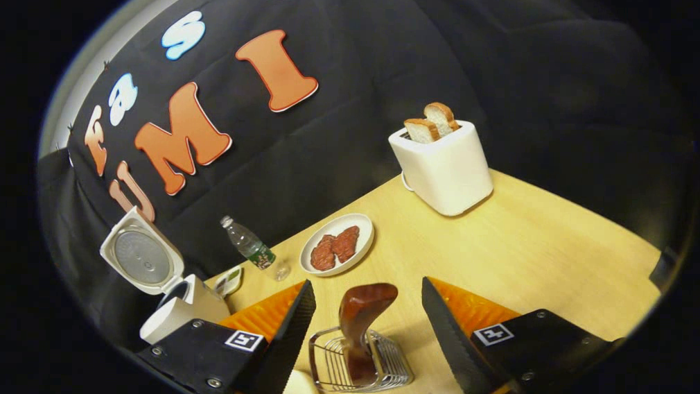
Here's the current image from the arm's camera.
Question: Distance of the plate seen at <360, 225> from camera < 0.9 m?
Answer: Yes.

Question: Let me know the depth of the small bottle seen at <253, 249>. Answer in m. No need to be exact.
Answer: The small bottle seen at <253, 249> has a depth from the camera of 0.48 m.

Question: how far away is the point at <186, 254> from the camera in this shot
Answer in m. No need to be exact.
Answer: The z-distance from the camera to the point at <186, 254> is 0.75 m.

Question: Out of the white toaster seen at <447, 169> and the point at <255, 63>, which is closer in?
Answer: Of the white toaster seen at <447, 169> and the point at <255, 63>, the one in front from the camera's view is the white toaster seen at <447, 169>.

Question: Does the point at <301, 327> fall at a range of less than 0.05 m from the camera?
Answer: No.

